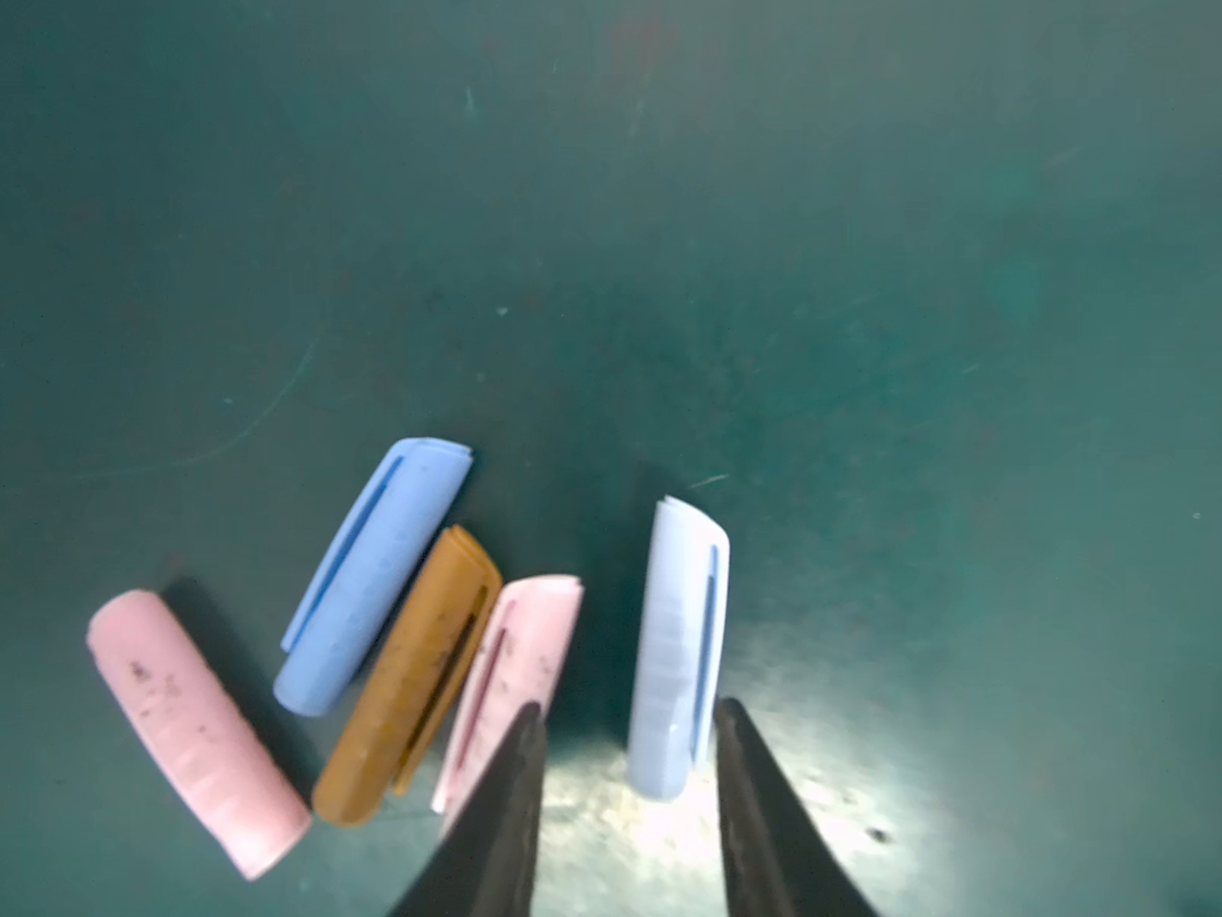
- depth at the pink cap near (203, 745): 10.4 cm
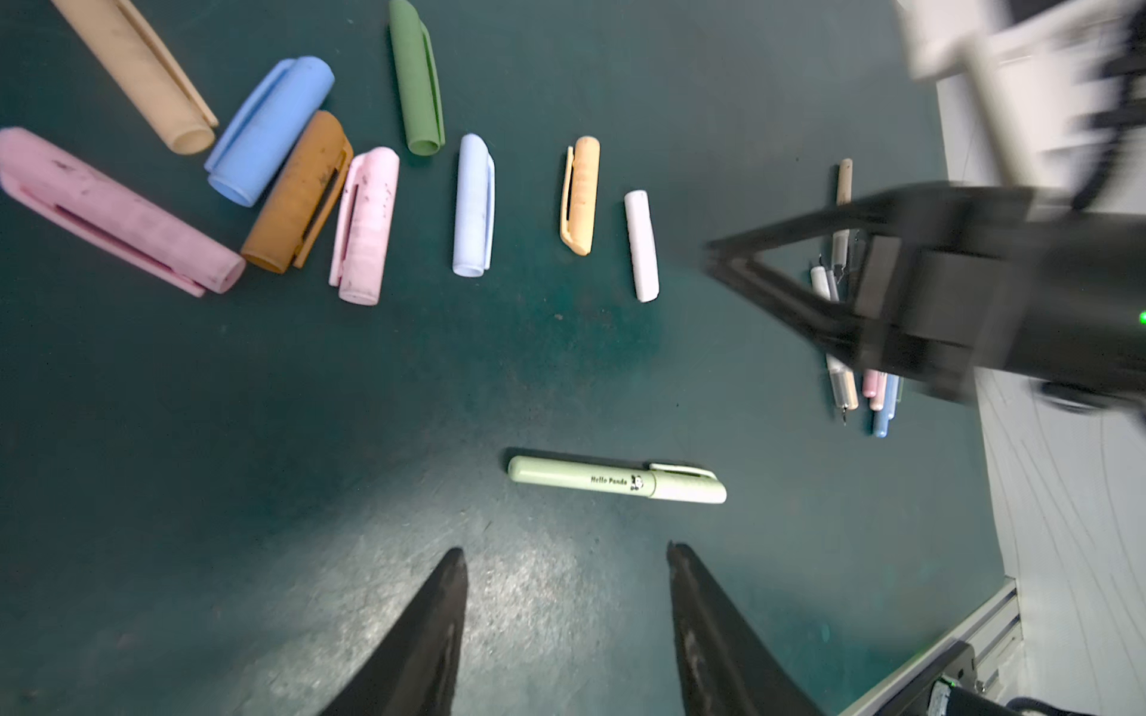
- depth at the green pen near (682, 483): 22.0 cm
